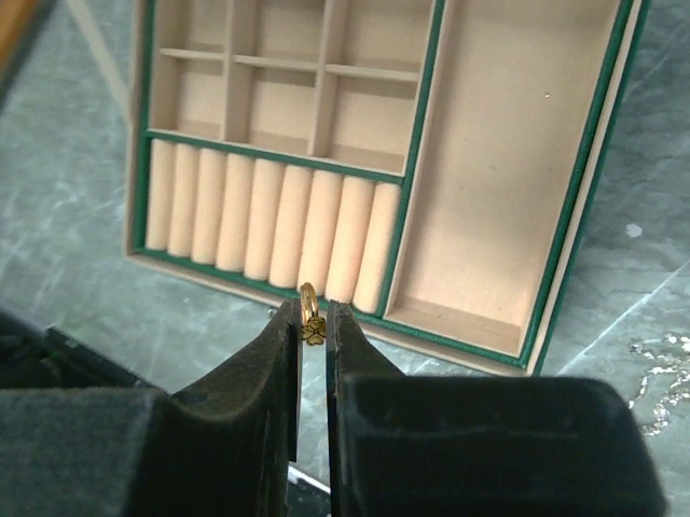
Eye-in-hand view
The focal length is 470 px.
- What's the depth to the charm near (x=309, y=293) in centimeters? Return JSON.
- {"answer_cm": 16.5}
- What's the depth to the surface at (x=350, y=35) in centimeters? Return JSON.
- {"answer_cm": 21.5}
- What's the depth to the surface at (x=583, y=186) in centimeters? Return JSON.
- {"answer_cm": 17.7}
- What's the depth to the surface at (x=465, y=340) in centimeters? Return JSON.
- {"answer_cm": 21.1}
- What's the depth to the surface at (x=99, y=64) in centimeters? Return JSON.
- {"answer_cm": 32.4}
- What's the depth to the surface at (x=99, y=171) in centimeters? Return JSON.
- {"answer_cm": 34.3}
